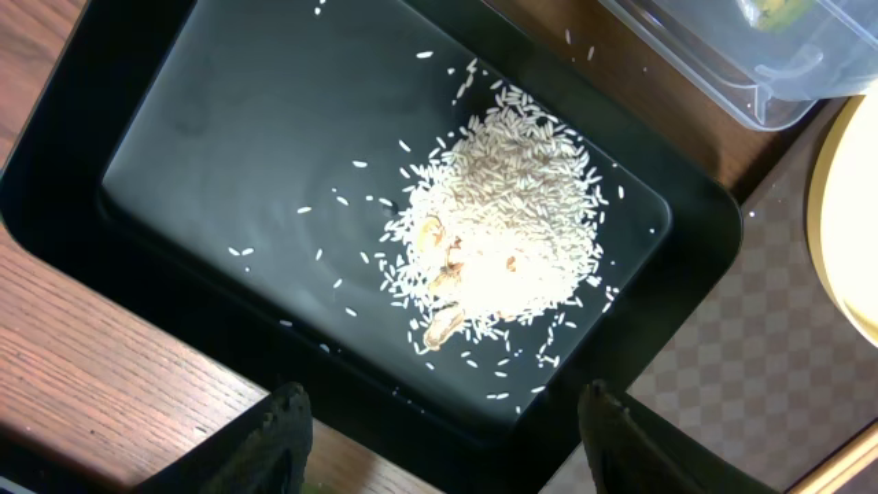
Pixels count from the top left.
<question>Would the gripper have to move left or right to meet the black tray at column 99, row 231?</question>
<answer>left</answer>
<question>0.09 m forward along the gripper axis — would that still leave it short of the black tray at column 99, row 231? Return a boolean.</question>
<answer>true</answer>
